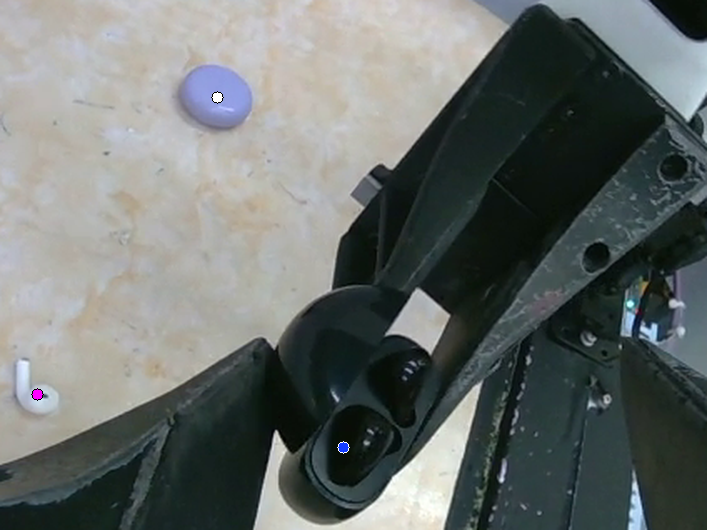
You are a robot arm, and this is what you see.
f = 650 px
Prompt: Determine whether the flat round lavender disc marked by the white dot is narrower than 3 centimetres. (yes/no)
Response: no

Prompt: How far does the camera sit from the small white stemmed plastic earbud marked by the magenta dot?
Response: 33.5 centimetres

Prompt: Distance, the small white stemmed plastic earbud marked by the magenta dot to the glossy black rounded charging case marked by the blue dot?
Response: 27.6 centimetres

